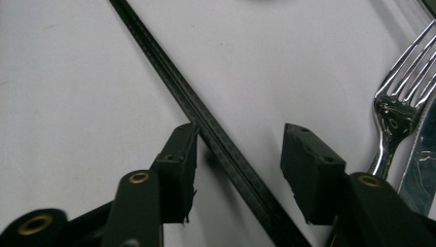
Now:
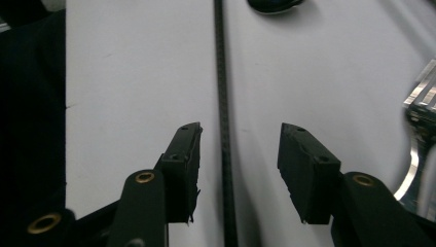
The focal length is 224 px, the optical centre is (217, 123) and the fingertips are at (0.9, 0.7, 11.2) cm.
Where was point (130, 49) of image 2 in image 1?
[77, 21]
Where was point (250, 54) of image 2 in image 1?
[215, 31]
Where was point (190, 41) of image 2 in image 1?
[149, 15]
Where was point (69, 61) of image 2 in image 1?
[1, 29]
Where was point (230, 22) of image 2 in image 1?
out of view
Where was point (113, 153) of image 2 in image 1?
[49, 142]
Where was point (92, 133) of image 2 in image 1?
[24, 117]
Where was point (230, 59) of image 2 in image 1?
[193, 37]
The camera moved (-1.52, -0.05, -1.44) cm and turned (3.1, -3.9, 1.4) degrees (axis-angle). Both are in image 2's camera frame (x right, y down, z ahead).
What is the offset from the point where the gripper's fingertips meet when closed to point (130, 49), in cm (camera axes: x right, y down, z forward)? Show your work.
In image 1: (77, 21)
Lens distortion: small
With the camera's turn undone = (77, 21) rotated by (-3.1, 3.9, -1.4) degrees = (98, 42)
Parallax in x = 98 - 130 = -32 px
Pixels from centre = 98 - 217 = -119 px
Depth = (focal length * move right - pixels from centre * move ahead) / parallax = (224 * (-1.52) - (-119) * (-1.44)) / (-32) = (-340.48 - 171.36) / (-32) = -511.84 / (-32) = 16.0 cm
Right of the camera = (x - centre x) * depth / focal length = (130 - 217) * 16.0 / 224 = -6.2 cm
Down from the camera = (y - centre y) * depth / focal length = (49 - 123) * 16.0 / 224 = -5.3 cm
Offset = (right, down, depth) - fingertips = (-6.2, -5.3, 16.0) - (0.9, 0.7, 11.2) = (-7.1, -6.0, 4.8) cm
Would closing now pinch that exact spot? no
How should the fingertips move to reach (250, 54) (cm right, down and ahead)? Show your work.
In image 1: (215, 31)
Lens distortion: small
With the camera's turn undone = (215, 31) rotated by (-3.1, 3.9, -1.4) degrees = (228, 45)
Parallax in x = 228 - 250 = -22 px
Pixels from centre = 228 - 217 = 11 px
Depth = (focal length * move right - pixels from centre * move ahead) / parallax = (224 * (-1.52) - 11 * (-1.44)) / (-22) = (-340.48 - (-15.84)) / (-22) = -324.64 / (-22) = 14.8 cm
Right of the camera = (x - centre x) * depth / focal length = (250 - 217) * 14.8 / 224 = 2.2 cm
Down from the camera = (y - centre y) * depth / focal length = (54 - 123) * 14.8 / 224 = -4.6 cm
Offset = (right, down, depth) - fingertips = (2.2, -4.6, 14.8) - (0.9, 0.7, 11.2) = (1.3, -5.3, 3.6) cm
Would closing now pinch that exact spot? no
